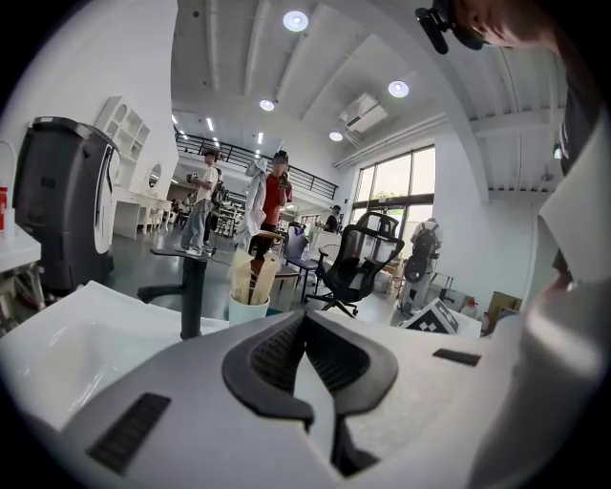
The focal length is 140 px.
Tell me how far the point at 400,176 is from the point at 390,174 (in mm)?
459

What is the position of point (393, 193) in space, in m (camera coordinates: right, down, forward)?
(3.067, -1.672, 4.350)

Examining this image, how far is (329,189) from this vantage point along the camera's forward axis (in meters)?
6.653

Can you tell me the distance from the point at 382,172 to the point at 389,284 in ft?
14.283

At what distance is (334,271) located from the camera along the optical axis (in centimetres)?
123.1

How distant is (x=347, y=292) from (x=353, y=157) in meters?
6.091

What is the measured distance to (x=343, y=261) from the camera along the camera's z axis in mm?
1175

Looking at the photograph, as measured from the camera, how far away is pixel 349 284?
1.155m

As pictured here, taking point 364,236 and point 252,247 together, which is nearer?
point 364,236

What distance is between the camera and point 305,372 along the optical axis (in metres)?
0.230

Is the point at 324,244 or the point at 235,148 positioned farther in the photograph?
the point at 235,148

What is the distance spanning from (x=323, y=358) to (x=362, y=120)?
240.41 inches

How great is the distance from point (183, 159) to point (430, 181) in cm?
805.0

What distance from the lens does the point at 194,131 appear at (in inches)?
155.73

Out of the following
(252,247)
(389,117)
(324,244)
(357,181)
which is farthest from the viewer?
(357,181)

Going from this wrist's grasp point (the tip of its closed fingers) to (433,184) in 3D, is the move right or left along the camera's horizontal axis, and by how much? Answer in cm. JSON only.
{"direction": "right", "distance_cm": 361.6}

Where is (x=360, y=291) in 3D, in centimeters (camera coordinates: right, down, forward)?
(48.7, 43.8, 117.3)

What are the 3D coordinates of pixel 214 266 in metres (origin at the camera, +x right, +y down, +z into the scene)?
(-1.307, 0.364, 1.866)

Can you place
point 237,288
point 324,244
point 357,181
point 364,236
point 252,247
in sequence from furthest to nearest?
point 357,181 → point 324,244 → point 252,247 → point 364,236 → point 237,288

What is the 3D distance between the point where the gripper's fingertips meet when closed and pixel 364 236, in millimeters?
990

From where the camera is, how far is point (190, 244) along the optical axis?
193.3 centimetres

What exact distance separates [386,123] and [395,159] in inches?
52.92

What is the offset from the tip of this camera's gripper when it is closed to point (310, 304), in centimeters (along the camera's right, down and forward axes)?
(6.2, 66.9, 147.1)

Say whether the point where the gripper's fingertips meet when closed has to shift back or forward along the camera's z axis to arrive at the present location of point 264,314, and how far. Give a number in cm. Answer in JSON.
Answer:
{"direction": "forward", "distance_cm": 15.3}

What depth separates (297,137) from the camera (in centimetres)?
531.1

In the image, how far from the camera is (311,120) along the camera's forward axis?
15.900 ft

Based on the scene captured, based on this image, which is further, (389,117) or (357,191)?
(357,191)
